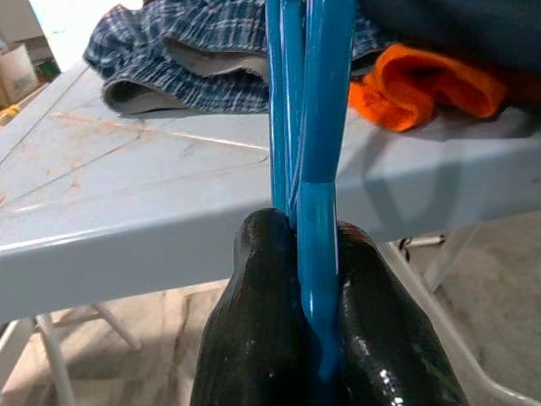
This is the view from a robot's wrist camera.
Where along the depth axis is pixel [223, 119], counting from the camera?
25.6 centimetres.
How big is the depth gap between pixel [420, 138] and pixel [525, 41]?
3.3 centimetres.
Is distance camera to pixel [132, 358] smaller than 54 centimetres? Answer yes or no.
No.
